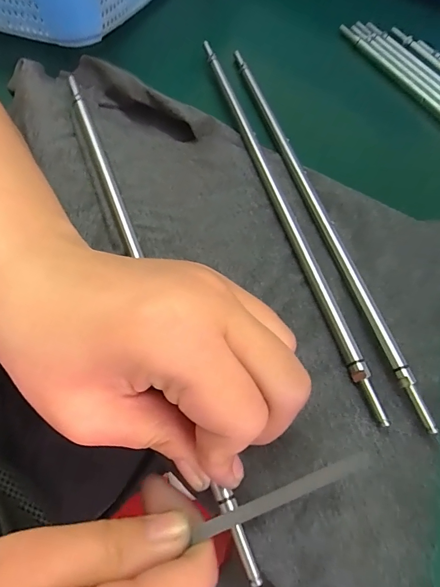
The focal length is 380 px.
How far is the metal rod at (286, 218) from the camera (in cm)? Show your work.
Edges: (206, 55), (386, 426)
Physical size ≈ 23.1 cm
Apparent size = √((386 − 206)² + (426 − 55)²) = 412 px
Distance = focal length × physical size ÷ apparent size = 380 × 23.1 ÷ 412 = 21.3 cm
